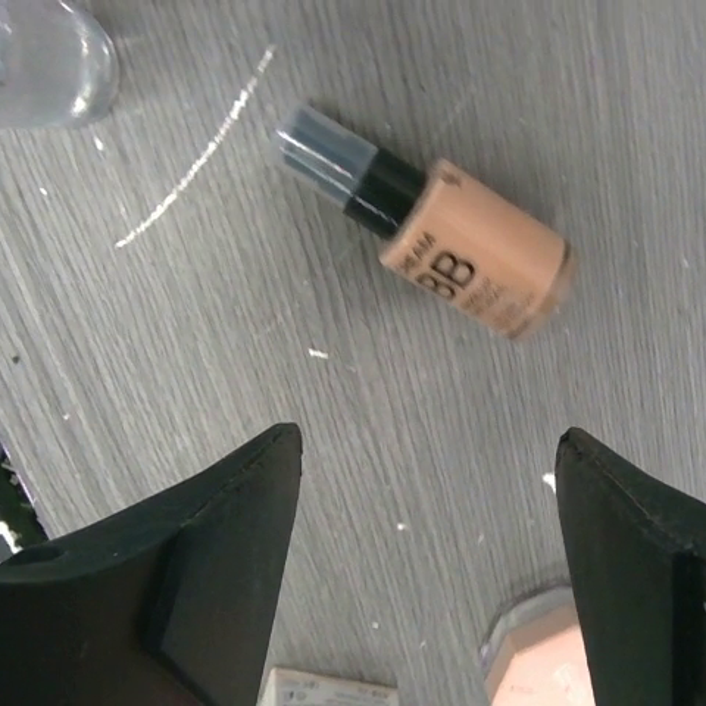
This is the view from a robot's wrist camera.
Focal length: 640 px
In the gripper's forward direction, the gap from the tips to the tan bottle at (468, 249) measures 6 cm.
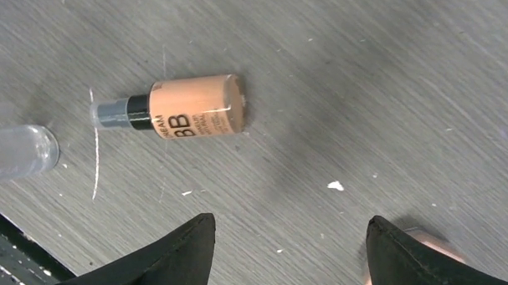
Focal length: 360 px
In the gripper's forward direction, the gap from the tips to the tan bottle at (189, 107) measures 9 cm.
